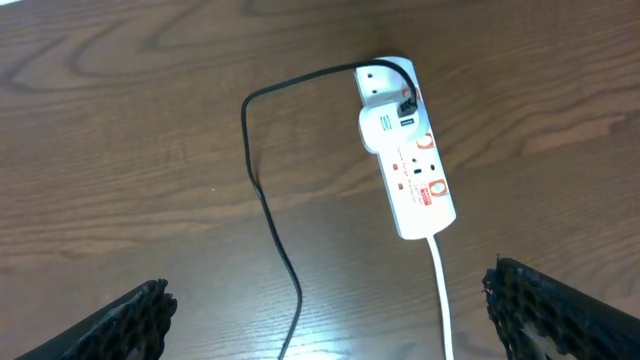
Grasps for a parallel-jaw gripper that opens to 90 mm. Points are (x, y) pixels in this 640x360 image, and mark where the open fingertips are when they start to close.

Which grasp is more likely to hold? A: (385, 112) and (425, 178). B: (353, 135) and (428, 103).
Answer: B

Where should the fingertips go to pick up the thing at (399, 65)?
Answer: [[352, 115], [434, 118]]

